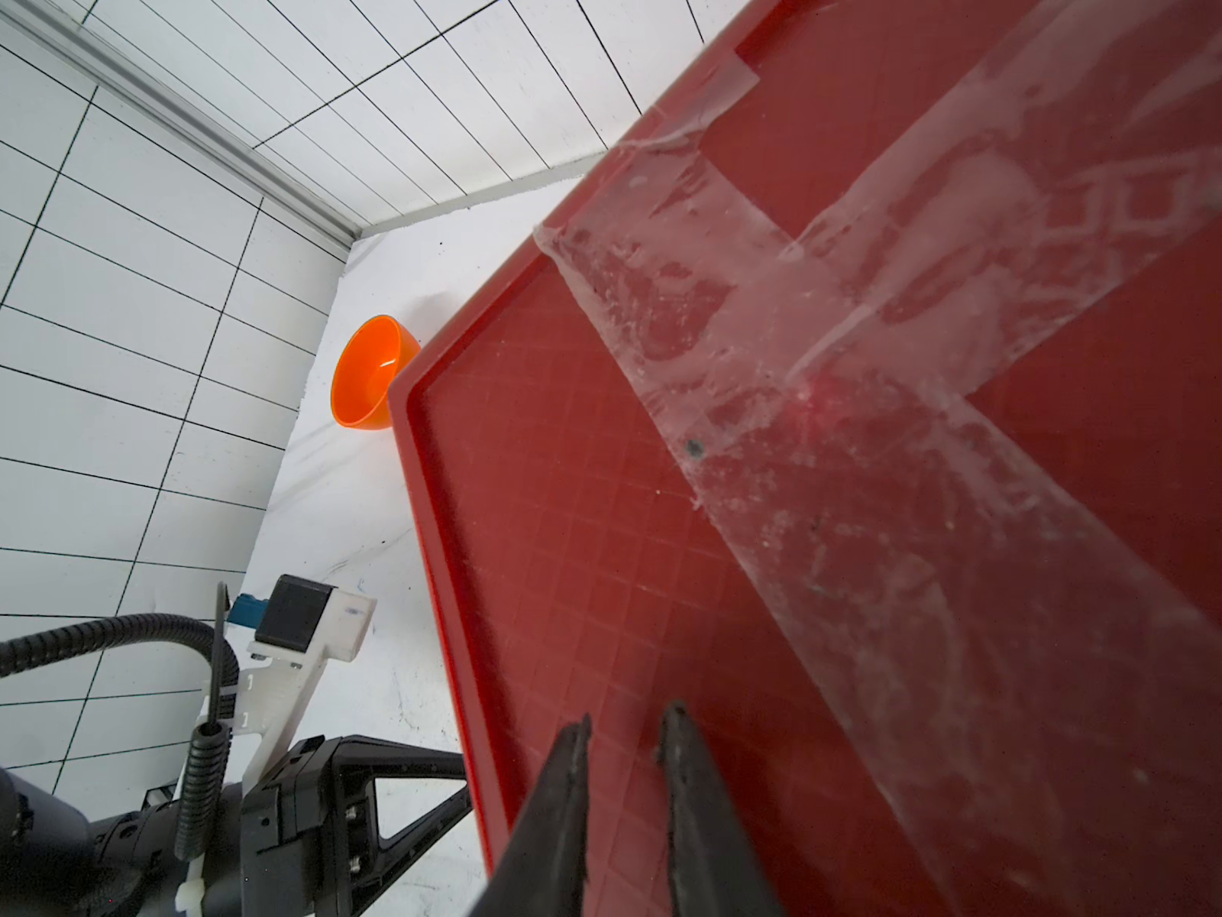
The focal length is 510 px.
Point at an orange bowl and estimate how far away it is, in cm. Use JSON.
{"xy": [382, 345], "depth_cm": 54.1}
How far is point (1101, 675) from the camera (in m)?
0.073
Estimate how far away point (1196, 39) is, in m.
0.083
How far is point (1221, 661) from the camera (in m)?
0.067
